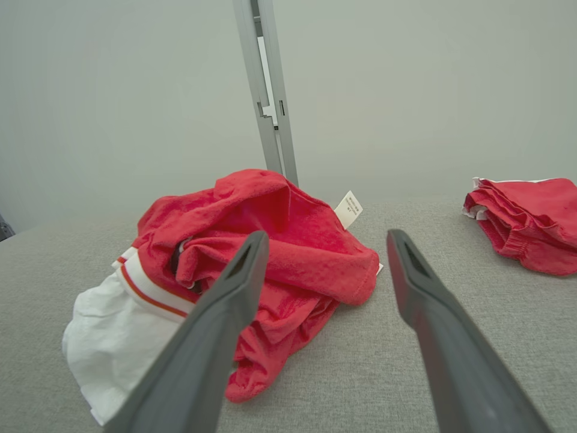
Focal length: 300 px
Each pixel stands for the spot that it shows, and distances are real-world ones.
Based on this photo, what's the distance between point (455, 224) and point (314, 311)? That's roughly 23.8 centimetres.
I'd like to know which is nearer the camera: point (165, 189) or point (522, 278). The closer one is point (522, 278).
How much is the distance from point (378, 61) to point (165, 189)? Straight line: 65.8 centimetres.
